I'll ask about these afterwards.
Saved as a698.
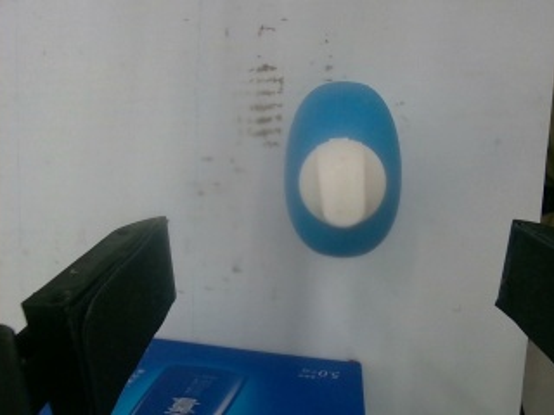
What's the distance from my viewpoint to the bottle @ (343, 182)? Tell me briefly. It's roughly 0.133 metres from the lens.
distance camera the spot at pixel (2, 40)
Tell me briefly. Its depth is about 0.367 metres.
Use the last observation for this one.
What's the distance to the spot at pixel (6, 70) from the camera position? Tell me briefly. 0.369 metres from the camera.
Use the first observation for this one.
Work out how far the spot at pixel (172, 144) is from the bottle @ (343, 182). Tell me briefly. It comes to 0.249 metres.
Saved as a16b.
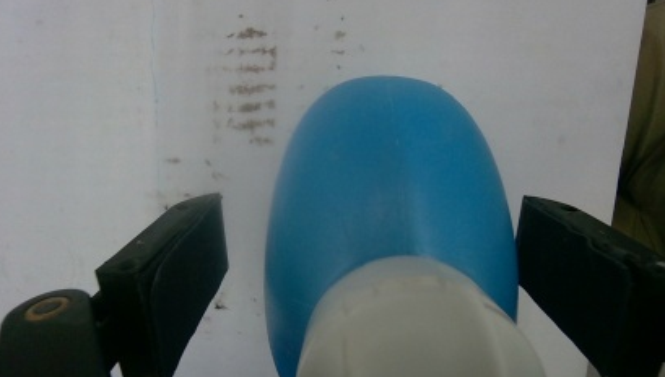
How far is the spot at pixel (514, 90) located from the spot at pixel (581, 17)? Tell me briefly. Roughly 0.057 metres in a straight line.
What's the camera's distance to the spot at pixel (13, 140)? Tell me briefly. It's 0.228 metres away.
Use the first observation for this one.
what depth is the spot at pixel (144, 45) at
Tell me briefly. It's 0.345 metres away.
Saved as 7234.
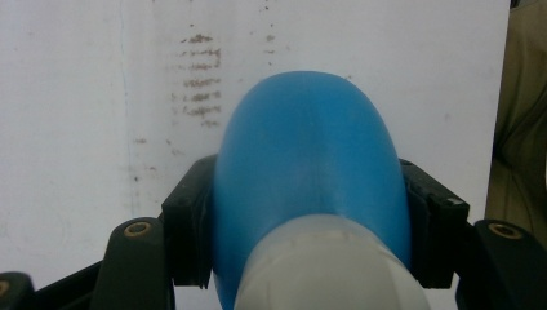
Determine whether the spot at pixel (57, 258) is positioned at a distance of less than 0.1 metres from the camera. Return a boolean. false
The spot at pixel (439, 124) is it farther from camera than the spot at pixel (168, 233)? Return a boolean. true
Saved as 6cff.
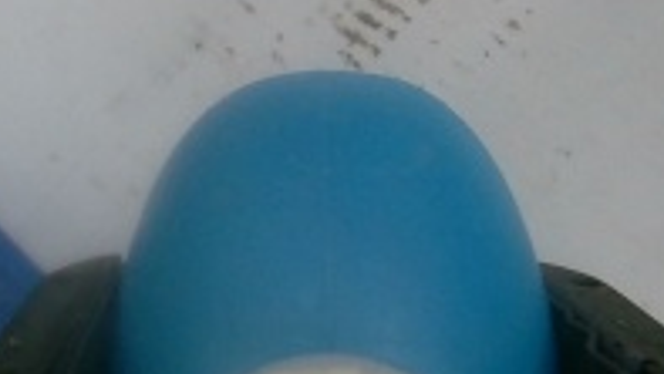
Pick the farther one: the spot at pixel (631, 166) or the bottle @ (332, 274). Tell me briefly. That would be the spot at pixel (631, 166).
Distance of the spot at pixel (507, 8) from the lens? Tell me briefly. I'd estimate 0.385 metres.
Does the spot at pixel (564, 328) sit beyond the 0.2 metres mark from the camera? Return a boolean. false
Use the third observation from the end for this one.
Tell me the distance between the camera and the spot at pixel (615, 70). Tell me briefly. Its depth is about 0.215 metres.
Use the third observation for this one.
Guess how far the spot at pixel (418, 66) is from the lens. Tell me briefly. Estimated at 0.218 metres.
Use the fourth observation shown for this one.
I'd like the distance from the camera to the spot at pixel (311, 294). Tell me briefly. Close to 0.076 metres.
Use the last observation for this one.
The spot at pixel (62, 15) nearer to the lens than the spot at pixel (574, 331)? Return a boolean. false
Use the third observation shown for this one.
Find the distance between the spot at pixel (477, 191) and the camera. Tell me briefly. It's 0.230 metres away.
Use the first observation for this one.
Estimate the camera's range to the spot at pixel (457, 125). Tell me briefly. About 0.305 metres from the camera.
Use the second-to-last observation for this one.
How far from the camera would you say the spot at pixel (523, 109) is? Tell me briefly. Somewhere near 0.342 metres.
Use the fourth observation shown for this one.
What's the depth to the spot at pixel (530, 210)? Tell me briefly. It's 0.378 metres away.
